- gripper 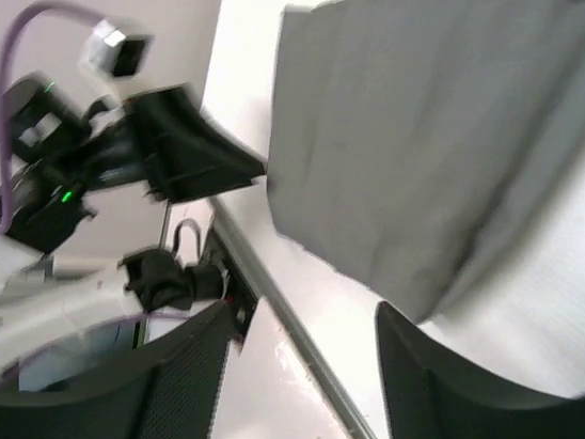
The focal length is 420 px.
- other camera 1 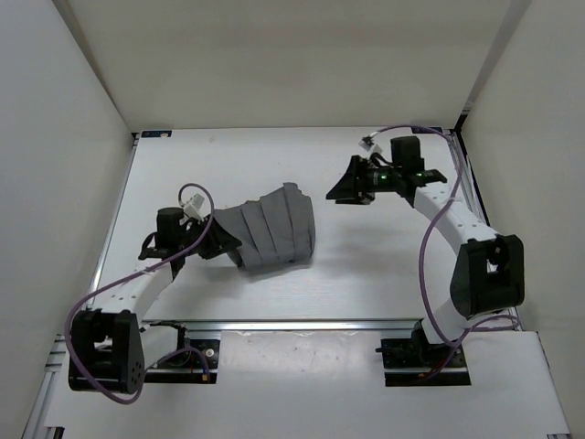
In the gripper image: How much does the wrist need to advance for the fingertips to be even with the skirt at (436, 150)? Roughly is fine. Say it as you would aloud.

Six inches

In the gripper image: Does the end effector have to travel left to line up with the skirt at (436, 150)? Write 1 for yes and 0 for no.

0

